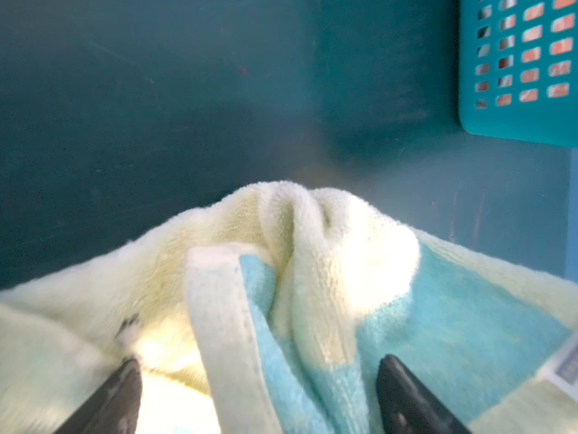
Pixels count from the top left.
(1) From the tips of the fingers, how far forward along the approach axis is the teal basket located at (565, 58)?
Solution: 3.8 inches.
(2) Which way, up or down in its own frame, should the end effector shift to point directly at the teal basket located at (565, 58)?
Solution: Up.
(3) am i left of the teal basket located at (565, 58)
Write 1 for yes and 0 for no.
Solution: 1
